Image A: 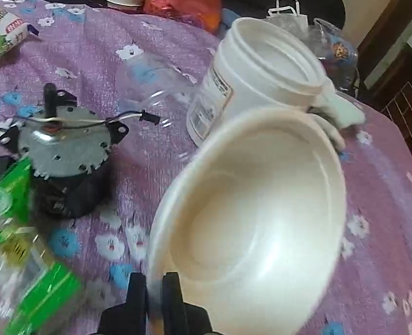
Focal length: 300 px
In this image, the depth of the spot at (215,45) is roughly fourteen inches.
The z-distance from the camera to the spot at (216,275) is six inches.
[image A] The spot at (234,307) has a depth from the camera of six inches.
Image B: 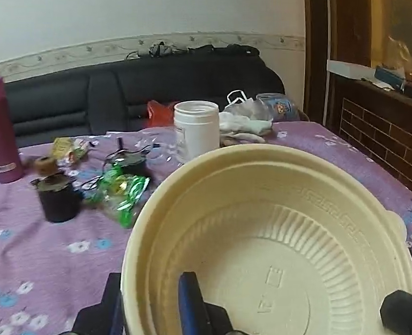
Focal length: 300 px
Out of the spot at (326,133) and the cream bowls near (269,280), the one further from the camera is the spot at (326,133).
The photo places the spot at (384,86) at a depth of forty-three inches.
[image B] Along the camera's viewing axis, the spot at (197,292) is four inches out.
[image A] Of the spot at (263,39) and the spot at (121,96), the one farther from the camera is the spot at (121,96).
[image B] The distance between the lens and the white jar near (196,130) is twenty-one inches.
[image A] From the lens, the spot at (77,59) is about eleven inches away.
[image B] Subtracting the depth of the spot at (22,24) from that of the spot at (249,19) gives fourteen inches.
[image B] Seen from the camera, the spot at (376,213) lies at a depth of six inches.
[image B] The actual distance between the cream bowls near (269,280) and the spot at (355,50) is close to sixty-four inches.
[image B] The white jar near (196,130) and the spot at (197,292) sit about eighteen inches from each other.
